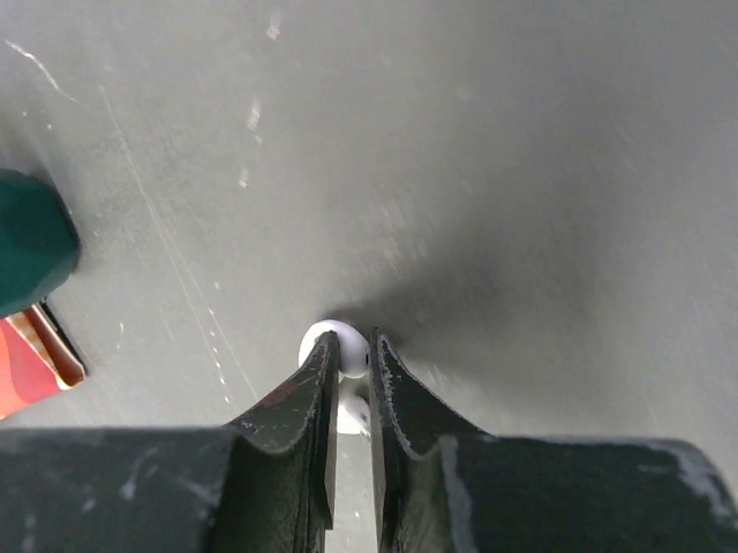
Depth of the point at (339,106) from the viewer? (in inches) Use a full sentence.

In camera coordinates, the point at (339,106) has a depth of 5.0 in.

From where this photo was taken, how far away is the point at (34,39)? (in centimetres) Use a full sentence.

The camera sees the point at (34,39) at a depth of 19.1 cm.

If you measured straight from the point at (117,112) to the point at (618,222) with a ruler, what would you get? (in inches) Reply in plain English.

Straight-line distance, the point at (117,112) to the point at (618,222): 7.3 in.

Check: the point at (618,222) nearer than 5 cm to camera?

no

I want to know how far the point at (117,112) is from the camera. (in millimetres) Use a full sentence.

The camera sees the point at (117,112) at a depth of 180 mm.

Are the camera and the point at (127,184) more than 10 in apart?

no

